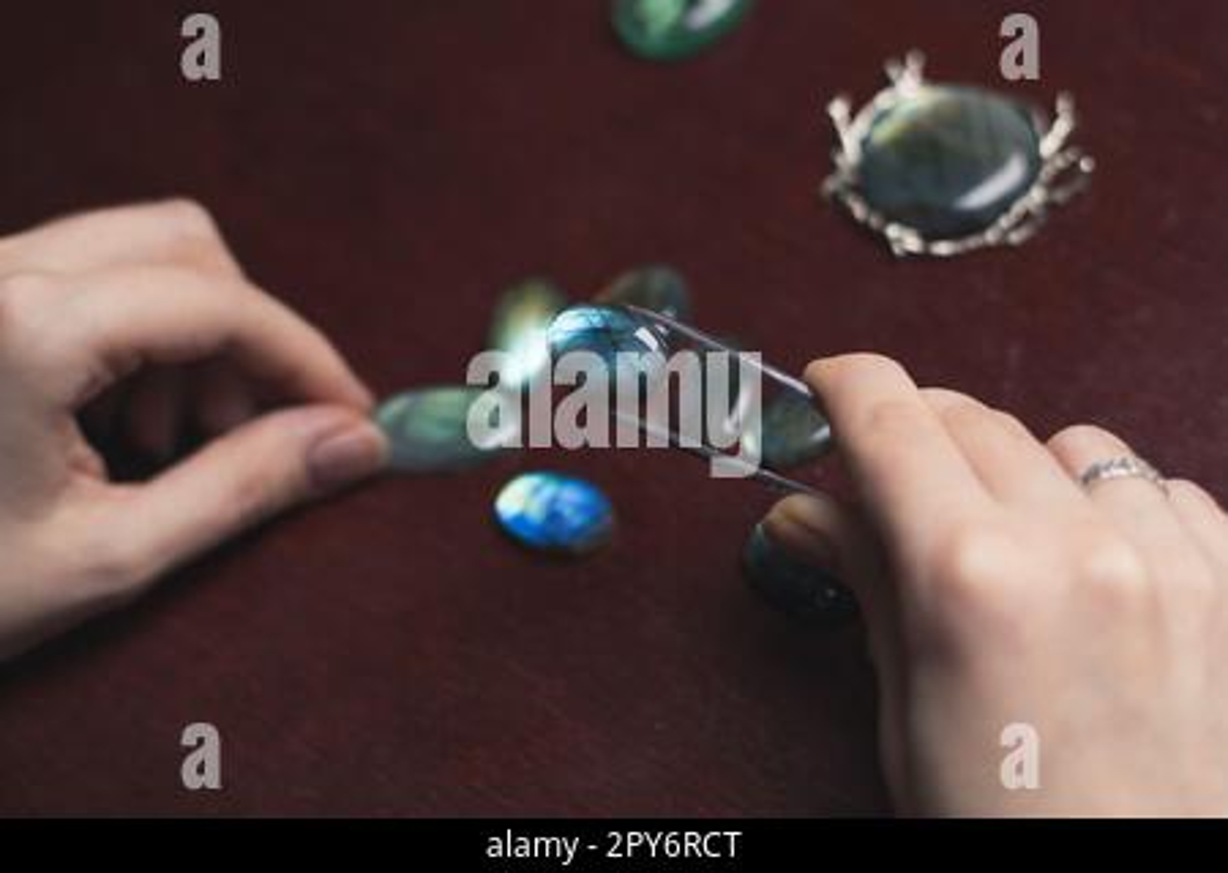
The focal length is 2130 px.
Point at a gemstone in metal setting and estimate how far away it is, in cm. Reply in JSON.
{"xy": [951, 165], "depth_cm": 44.7}
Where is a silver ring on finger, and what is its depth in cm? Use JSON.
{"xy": [1122, 473], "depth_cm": 38.6}
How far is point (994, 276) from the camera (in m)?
0.442
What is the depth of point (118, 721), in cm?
42.5
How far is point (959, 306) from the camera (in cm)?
43.9
